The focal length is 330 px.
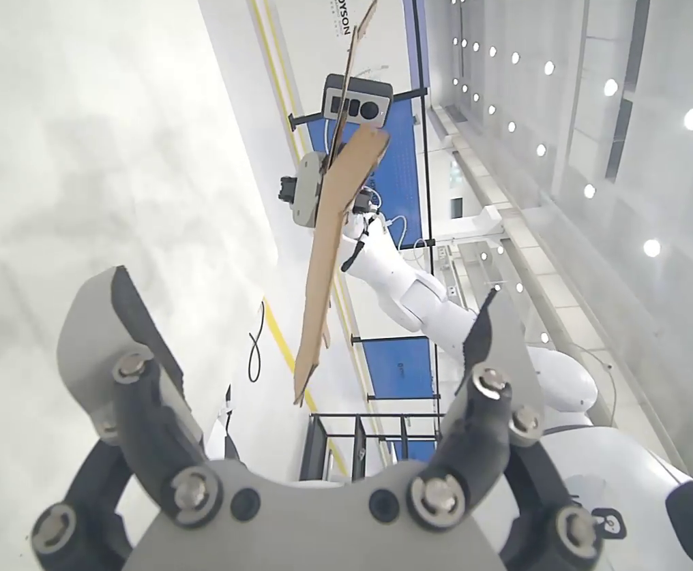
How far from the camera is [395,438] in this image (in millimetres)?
3442

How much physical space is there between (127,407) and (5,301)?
241mm

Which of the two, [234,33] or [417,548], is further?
[234,33]

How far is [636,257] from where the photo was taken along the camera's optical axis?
404.0 cm

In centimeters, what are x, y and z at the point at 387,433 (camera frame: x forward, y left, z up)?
(369.4, -44.8, -163.8)

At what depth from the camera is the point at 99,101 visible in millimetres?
291

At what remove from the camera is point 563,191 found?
198.12 inches

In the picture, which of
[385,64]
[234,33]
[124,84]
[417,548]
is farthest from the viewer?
[385,64]

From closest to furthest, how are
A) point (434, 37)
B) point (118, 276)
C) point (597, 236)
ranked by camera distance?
point (118, 276) → point (597, 236) → point (434, 37)

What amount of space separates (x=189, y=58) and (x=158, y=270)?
1.088 ft

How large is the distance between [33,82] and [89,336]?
0.987 ft

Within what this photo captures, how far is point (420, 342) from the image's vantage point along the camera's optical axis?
13.222ft

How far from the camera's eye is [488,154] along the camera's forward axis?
654.5cm

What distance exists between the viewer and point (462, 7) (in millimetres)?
5724

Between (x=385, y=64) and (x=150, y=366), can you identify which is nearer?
(x=150, y=366)

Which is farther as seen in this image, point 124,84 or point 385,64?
point 385,64

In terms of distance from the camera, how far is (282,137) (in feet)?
8.634

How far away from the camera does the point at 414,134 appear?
2.843 metres

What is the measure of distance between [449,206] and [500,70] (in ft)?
8.285

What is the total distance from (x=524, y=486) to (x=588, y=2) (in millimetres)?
5917

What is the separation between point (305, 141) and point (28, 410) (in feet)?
10.744

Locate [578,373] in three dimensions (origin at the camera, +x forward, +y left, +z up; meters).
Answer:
(0.542, -0.371, -0.140)

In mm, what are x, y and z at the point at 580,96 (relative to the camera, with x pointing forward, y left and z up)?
(4318, -3124, 2512)
